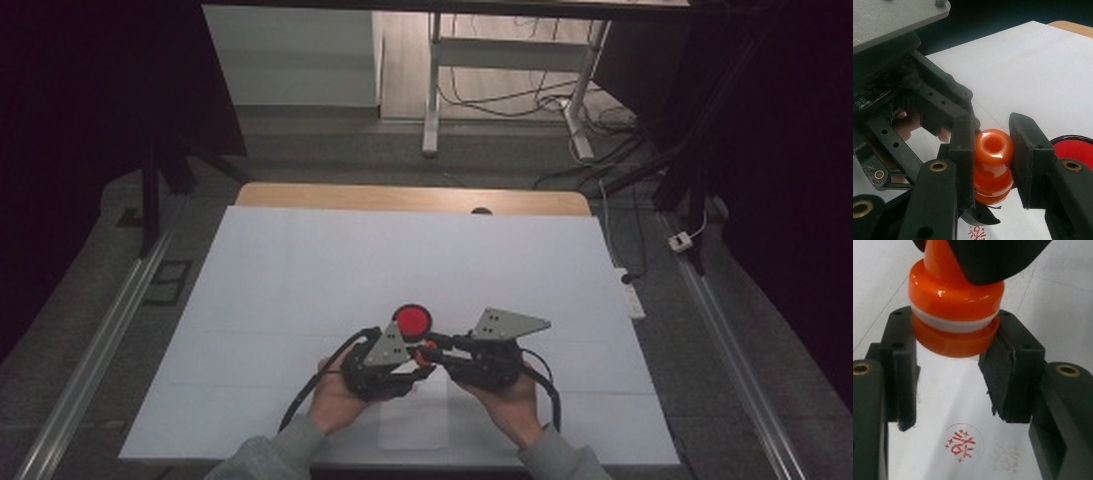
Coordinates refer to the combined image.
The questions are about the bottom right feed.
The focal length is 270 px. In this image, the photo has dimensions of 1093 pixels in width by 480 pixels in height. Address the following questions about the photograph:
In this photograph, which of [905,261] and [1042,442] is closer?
[1042,442]

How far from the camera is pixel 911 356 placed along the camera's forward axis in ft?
0.25

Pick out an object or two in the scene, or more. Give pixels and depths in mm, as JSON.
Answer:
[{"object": "orange stamp", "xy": [953, 308], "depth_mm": 70}]

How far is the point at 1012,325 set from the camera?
0.09m

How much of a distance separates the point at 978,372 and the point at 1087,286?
115 millimetres

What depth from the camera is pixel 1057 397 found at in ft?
0.23

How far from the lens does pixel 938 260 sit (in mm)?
68

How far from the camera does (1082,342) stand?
190 millimetres

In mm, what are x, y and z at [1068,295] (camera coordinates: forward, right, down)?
(212, 70, -49)

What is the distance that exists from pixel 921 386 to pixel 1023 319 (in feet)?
0.28

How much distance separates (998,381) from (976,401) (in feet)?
0.24

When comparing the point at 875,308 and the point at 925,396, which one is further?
the point at 875,308

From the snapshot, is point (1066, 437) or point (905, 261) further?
point (905, 261)

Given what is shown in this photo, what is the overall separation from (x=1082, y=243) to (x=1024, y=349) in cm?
21.0

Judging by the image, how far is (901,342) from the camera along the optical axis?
7.7 centimetres

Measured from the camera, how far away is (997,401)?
91 mm

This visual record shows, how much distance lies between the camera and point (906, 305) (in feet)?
0.64

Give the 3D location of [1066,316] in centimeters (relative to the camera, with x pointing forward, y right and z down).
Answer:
(20.1, 6.5, -3.1)
